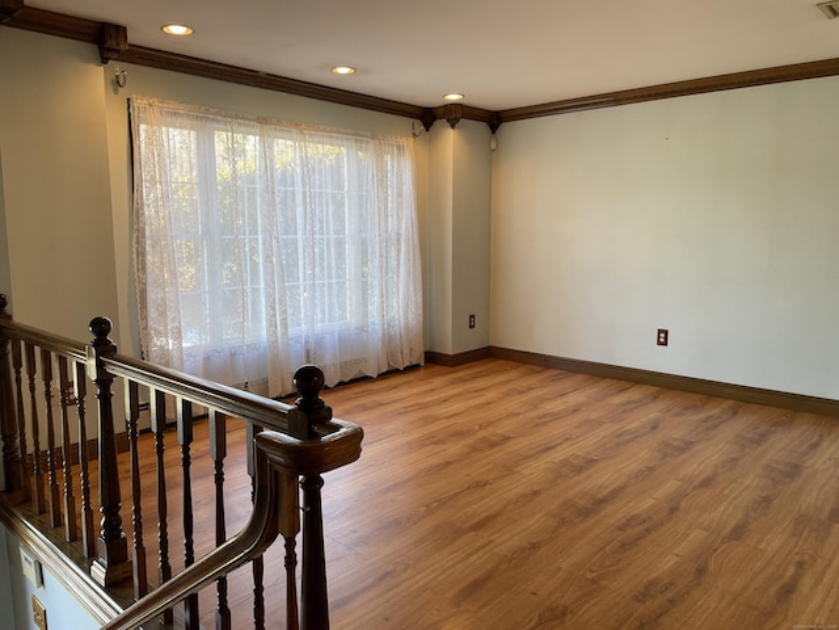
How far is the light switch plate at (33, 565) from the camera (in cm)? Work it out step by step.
Opposite edges: (21, 547), (42, 587)
True size ≈ 20.4 cm
Apparent size = √((42 - 21)² + (587 - 547)²) = 45 px
Focal length ≈ 600 px
Depth = focal length · true size / apparent size = 600 · 20.4 / 45 = 272.0 cm
